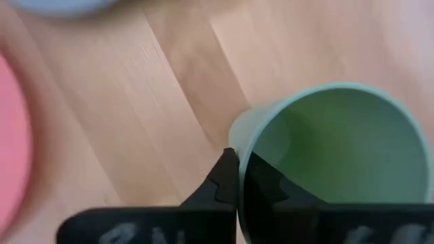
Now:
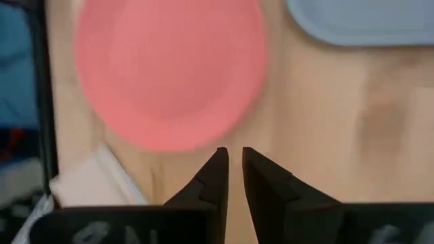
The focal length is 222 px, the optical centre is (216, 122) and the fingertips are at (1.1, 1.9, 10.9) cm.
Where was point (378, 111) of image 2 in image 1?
[191, 65]
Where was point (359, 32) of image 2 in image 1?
out of view
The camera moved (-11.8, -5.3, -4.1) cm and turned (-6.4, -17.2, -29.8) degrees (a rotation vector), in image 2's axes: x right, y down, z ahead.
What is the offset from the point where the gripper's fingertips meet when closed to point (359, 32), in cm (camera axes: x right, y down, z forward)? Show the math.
In image 1: out of view, so can't triangulate
Estimated depth ≈ 21.9 cm
Right of the camera ≈ 14.4 cm
Down from the camera ≈ -9.0 cm
Offset = (right, down, depth) − fingertips = (14.4, -9.0, 21.9) − (1.1, 1.9, 10.9) = (13.3, -10.9, 11.0) cm
Would the fingertips close on that exact spot? no
